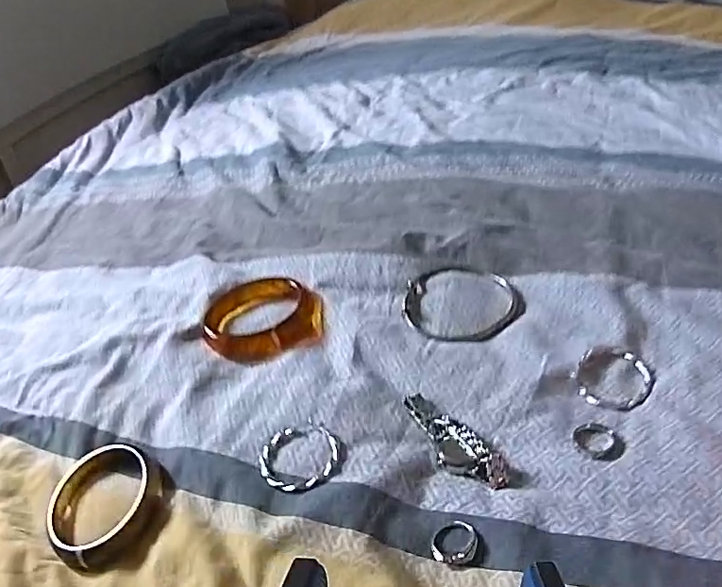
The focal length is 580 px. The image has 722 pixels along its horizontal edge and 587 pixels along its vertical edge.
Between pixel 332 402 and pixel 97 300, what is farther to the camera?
pixel 97 300

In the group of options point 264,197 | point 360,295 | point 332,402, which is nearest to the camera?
point 332,402

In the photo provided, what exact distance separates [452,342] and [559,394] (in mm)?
71

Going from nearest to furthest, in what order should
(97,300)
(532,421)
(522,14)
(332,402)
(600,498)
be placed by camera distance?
1. (600,498)
2. (532,421)
3. (332,402)
4. (97,300)
5. (522,14)

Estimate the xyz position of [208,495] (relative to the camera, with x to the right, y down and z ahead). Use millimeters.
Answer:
(-76, 94, 262)

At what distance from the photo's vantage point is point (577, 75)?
2.544ft

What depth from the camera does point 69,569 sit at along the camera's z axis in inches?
9.58

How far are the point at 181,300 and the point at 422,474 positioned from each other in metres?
0.249

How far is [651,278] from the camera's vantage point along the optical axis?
33.0 centimetres

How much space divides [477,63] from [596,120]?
1.141 feet

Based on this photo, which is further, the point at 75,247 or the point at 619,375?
the point at 75,247

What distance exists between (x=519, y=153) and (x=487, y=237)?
0.183 metres

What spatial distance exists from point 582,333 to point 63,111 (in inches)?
70.18

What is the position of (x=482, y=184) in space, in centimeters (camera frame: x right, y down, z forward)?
(10.1, -9.6, 48.7)

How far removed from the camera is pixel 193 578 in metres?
0.221

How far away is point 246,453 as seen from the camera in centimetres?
27.8

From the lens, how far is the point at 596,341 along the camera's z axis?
0.296m

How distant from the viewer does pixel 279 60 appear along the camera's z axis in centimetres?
129.8

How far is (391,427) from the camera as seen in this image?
0.906 feet

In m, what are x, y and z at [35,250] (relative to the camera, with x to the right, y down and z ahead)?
(-0.394, -0.072, 0.630)

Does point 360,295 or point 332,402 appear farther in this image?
point 360,295

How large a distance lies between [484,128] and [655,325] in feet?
1.276

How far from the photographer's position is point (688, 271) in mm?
330
